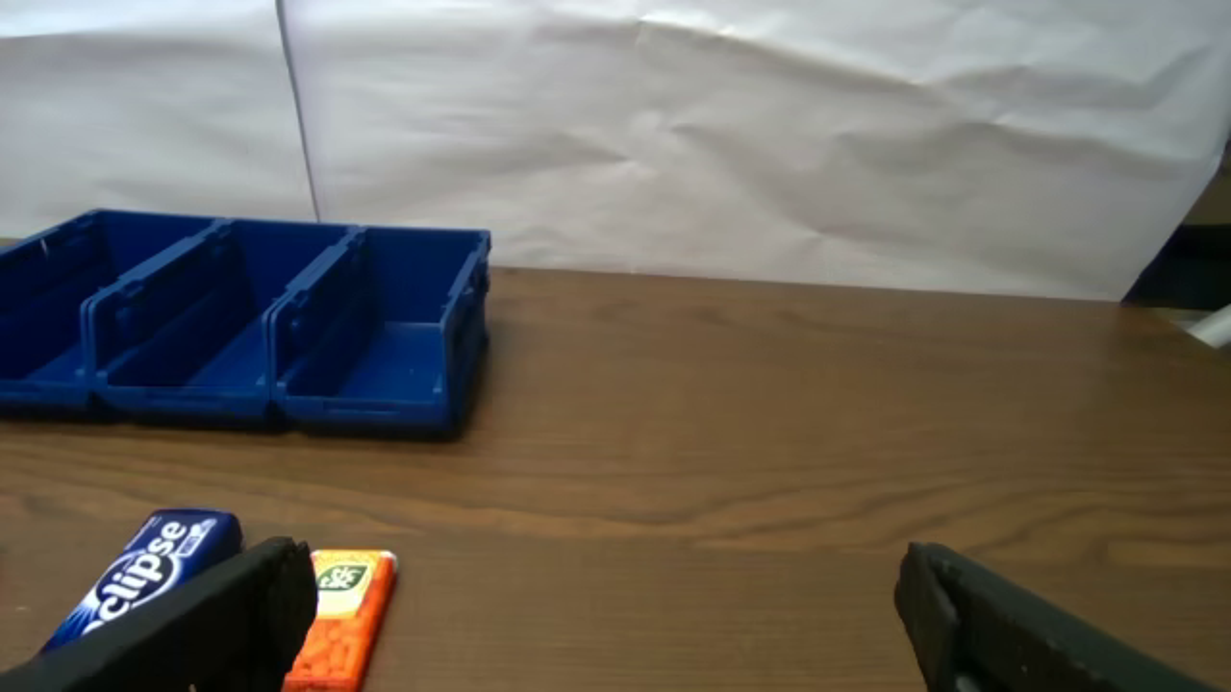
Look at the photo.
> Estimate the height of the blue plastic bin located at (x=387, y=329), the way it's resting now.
It stands 3.2 inches high.
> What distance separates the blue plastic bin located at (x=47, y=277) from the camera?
Maybe 16.2 inches.
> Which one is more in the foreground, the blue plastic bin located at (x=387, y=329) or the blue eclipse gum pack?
Looks like the blue eclipse gum pack.
